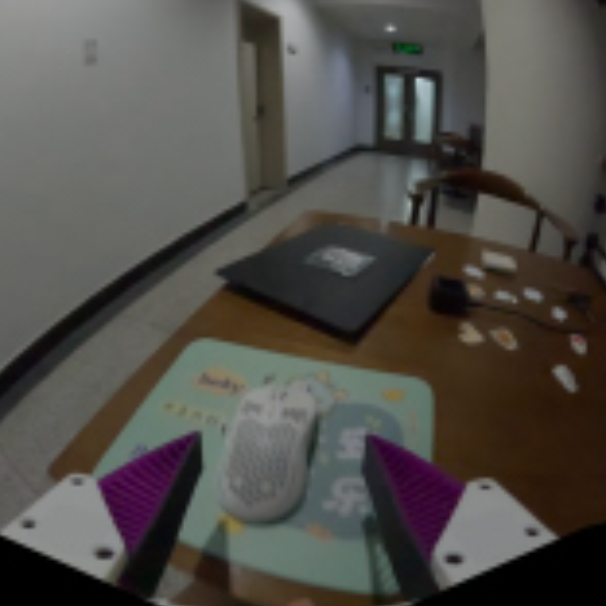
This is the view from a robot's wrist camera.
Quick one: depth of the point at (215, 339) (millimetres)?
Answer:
roughly 381 mm
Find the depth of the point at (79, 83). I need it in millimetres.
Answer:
roughly 1139 mm
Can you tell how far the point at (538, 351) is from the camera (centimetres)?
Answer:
roughly 35.6 cm
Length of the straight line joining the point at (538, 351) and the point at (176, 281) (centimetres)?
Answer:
roughly 206.3 cm
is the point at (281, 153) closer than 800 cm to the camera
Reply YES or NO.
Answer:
YES
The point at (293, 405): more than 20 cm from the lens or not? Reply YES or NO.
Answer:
YES
